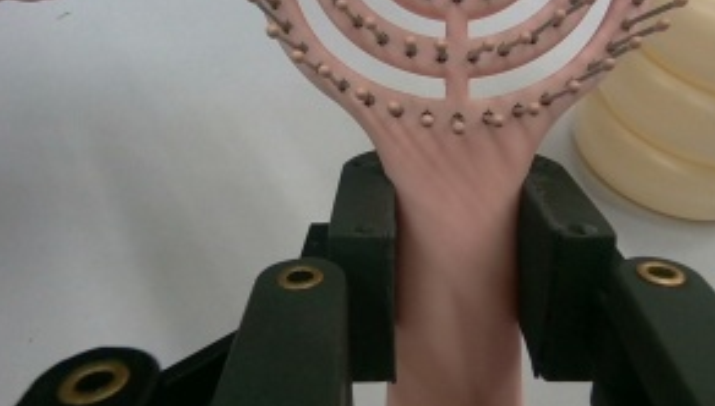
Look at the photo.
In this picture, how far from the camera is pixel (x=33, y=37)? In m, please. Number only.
0.306
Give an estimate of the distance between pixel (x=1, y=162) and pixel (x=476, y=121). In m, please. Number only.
0.234
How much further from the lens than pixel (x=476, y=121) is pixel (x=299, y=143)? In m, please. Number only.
0.180
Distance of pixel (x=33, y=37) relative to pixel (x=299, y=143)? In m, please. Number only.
0.167
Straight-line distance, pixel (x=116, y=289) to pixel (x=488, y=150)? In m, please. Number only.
0.165
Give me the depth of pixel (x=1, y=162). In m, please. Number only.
0.242
